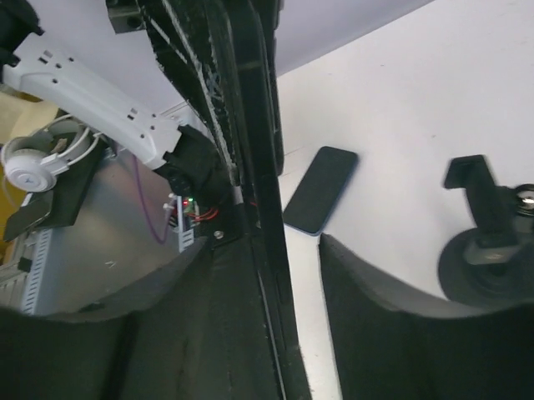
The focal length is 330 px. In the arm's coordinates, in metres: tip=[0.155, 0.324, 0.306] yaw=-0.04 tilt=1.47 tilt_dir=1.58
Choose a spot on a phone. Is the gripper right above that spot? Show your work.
Phone: pixel (310, 207)
Where the gripper would land: (361, 345)
Offset right in the image ~ -0.045 m
Offset up in the image ~ 0.192 m
Image right, in the arm's axes = (cos(yaw), sin(yaw)) = (cos(-0.04), sin(-0.04)) = (0.999, -0.040)
Image up, in the arm's axes = (-sin(yaw), cos(yaw)) = (0.040, 0.999)
Move = offset right * image right + offset up * image up = -0.045 * (0.999, -0.040) + 0.192 * (0.040, 0.999) = (-0.037, 0.194) m
Goal = tip + move = (0.155, 0.324) + (-0.037, 0.194) = (0.118, 0.518) m
Length of the move = sqrt((-0.037)**2 + 0.194**2) = 0.197 m
Lined up (within 0.02 m)? 0.197 >= 0.02, so no
